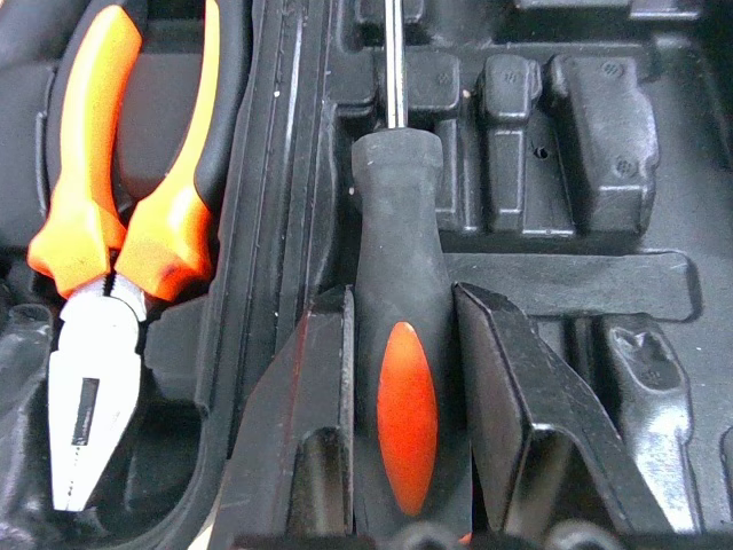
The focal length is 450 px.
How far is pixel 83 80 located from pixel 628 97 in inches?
5.66

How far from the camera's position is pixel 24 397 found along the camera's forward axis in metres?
0.10

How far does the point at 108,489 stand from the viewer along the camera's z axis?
0.10 metres

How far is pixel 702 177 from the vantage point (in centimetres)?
12.6

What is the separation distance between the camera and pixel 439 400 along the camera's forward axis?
7.8cm

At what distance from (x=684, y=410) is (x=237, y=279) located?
3.93 inches

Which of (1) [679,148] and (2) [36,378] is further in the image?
(1) [679,148]

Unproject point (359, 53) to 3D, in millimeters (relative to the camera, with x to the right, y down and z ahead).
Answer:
(-2, -62, 126)

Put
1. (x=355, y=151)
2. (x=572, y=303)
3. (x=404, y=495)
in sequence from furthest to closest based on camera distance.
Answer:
(x=572, y=303)
(x=355, y=151)
(x=404, y=495)

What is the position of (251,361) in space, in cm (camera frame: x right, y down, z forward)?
(-2.4, 1.8, 9.7)

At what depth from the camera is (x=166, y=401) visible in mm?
102

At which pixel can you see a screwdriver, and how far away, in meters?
(396, 343), 0.080 meters

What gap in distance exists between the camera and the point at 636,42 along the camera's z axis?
13.9 centimetres

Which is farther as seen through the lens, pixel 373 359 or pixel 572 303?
pixel 572 303

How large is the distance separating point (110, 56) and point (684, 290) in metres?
0.17

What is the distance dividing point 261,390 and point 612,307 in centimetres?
9.5

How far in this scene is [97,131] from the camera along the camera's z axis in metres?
0.12

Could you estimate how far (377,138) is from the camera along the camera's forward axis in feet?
0.31
